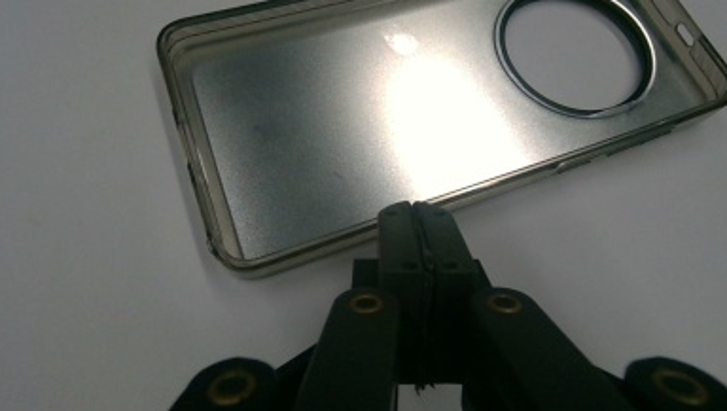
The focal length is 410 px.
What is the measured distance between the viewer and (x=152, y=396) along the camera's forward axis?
0.325 feet

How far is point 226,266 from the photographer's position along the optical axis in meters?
0.111

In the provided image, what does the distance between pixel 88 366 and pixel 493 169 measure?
12.1 centimetres

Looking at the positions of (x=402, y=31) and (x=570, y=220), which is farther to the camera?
(x=402, y=31)

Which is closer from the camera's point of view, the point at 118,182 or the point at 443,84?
the point at 118,182

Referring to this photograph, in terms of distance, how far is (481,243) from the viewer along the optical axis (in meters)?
0.117

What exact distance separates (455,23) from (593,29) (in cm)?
5.2

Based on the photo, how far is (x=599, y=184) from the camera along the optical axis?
0.415ft

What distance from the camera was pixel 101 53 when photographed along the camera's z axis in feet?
0.432

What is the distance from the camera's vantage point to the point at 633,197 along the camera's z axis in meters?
0.126

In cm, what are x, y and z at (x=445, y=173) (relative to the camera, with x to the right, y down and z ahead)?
(2.6, -1.0, 12.7)

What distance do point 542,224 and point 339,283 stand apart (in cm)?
6.3

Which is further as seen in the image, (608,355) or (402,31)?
(402,31)

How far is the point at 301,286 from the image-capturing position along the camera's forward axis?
10.7 cm

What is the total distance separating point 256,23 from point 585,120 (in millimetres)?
115

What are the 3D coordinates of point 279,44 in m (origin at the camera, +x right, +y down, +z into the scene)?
(-0.028, -0.054, 0.138)

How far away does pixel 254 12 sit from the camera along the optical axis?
139 mm

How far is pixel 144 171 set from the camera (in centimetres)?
11.9

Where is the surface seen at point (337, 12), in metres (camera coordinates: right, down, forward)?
(-0.009, -0.067, 0.144)

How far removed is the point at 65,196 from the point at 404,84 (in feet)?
0.345

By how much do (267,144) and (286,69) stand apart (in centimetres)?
2.8
